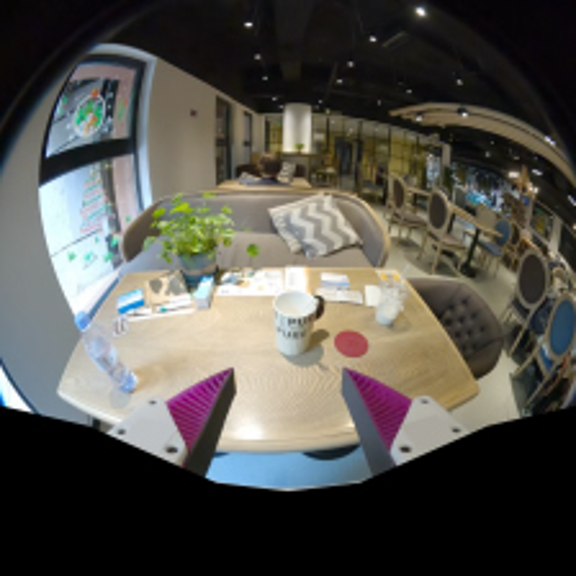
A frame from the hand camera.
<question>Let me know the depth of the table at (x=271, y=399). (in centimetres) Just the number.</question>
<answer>41</answer>
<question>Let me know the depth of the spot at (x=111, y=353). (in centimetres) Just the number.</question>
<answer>33</answer>
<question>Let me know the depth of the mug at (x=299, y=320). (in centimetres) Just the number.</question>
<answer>44</answer>
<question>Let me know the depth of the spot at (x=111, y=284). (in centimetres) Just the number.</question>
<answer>128</answer>
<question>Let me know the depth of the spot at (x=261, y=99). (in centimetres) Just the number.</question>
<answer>430</answer>
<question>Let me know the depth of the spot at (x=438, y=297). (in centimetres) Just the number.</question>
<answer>93</answer>
